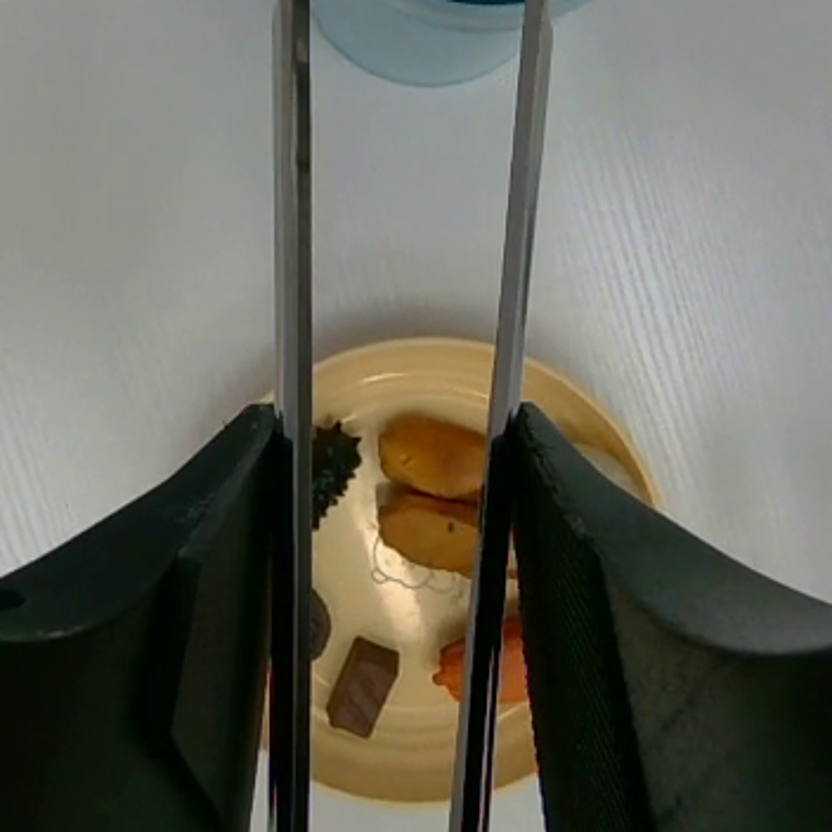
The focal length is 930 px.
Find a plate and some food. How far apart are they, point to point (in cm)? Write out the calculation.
Plate: pixel (391, 601), depth ≈ 39.5 cm
Food: pixel (360, 693), depth ≈ 38.7 cm
Offset across the image ≈ 3.9 cm
Depth offset = 39.5 − 38.7 = 0.8 cm
Straight-line distance = √(offset across the image² + depth offset²) = √(3.9² + 0.8²) = 4.0 cm
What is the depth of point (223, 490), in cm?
10.4
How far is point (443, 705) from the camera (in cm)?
40.0
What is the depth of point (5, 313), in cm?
37.6
